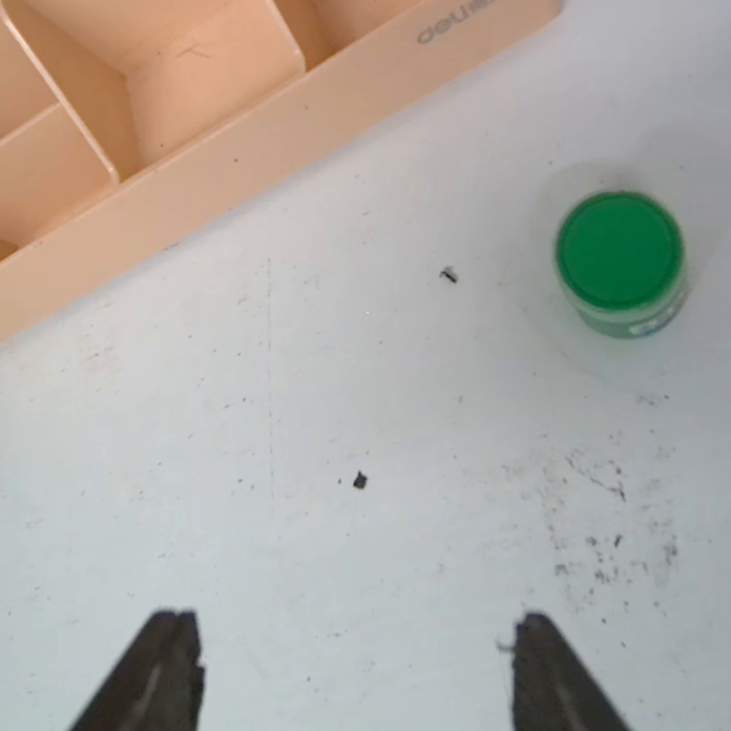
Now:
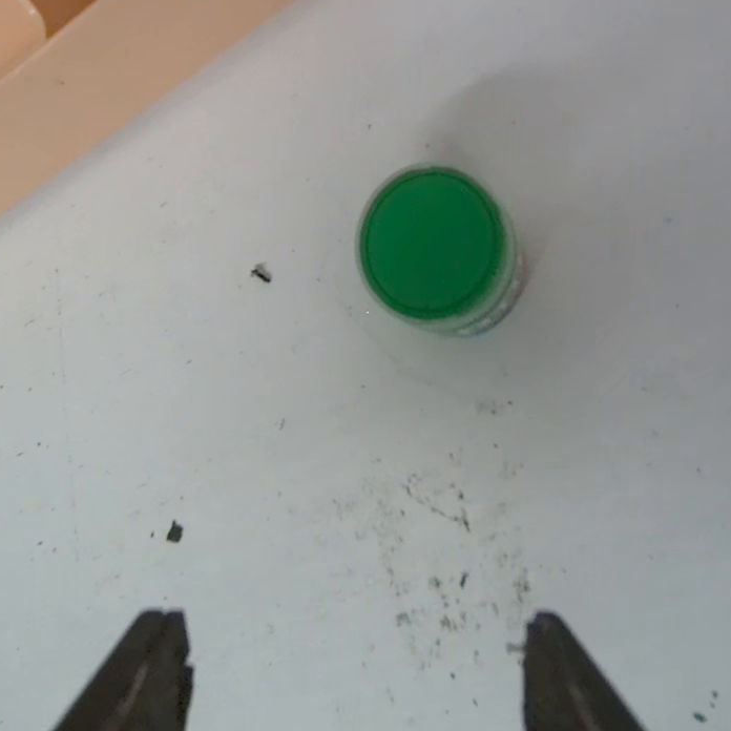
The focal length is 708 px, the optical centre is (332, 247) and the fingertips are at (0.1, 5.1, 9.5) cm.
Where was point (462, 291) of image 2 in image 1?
[644, 290]
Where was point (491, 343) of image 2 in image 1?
[652, 346]
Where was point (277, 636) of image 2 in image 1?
[447, 575]
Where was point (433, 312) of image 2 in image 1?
[618, 304]
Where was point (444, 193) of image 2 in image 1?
[632, 212]
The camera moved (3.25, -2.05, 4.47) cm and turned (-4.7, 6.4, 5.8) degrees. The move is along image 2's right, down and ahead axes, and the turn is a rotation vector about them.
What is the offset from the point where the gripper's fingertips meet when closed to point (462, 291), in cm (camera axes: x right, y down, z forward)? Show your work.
Same point in image 1: (644, 290)
Lens distortion: small
Without the rotation = (644, 290) rotated by (4.7, -6.4, -5.8) degrees = (553, 205)
Disparity in x = 553 − 462 = 91 px
Pixels from centre = 553 − 332 = 221 px
Depth = (focal length × move right − pixels from centre × move ahead) / disparity = (708 × 3.25 − 221 × 4.47) / 91 = (2301 − 987.87) / 91 = 1313.13 / 91 = 14.4 cm
Right of the camera = (x − centre x) × depth / focal length = (462 − 332) × 14.4 / 708 = 2.6 cm
Down from the camera = (y − centre y) × depth / focal length = (291 − 247) × 14.4 / 708 = 0.9 cm
Offset = (right, down, depth) − fingertips = (2.6, 0.9, 14.4) − (0.1, 5.1, 9.5) = (2.5, -4.2, 4.9) cm
Between the fingers? no
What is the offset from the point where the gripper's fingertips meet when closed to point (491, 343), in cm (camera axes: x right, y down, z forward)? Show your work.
Same point in image 1: (652, 346)
Lens distortion: small
Without the rotation = (652, 346) rotated by (4.7, -6.4, -5.8) degrees = (564, 257)
Disparity in y = 257 − 343 = -86 px
Pixels from centre = 257 − 247 = 10 px
Depth = (focal length × move down − pixels from centre × move ahead) / disparity = (708 × (-2.05) − 10 × 4.47) / (-86) = (-1451.4 − 44.7) / (-86) = -1496.1 / (-86) = 17.4 cm
Right of the camera = (x − centre x) × depth / focal length = (491 − 332) × 17.4 / 708 = 3.9 cm
Down from the camera = (y − centre y) × depth / focal length = (343 − 247) × 17.4 / 708 = 2.4 cm
Offset = (right, down, depth) − fingertips = (3.9, 2.4, 17.4) − (0.1, 5.1, 9.5) = (3.8, -2.7, 7.9) cm
Between the fingers? no
